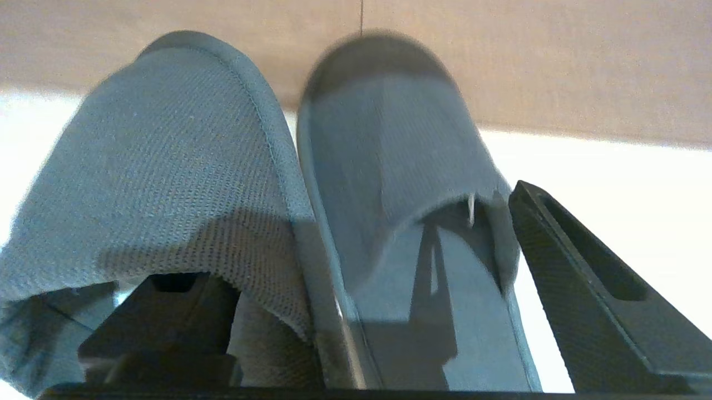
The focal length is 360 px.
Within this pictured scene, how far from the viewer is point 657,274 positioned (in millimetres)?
226

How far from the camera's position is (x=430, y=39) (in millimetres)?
279

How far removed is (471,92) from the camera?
0.266 meters

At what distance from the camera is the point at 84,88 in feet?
0.766
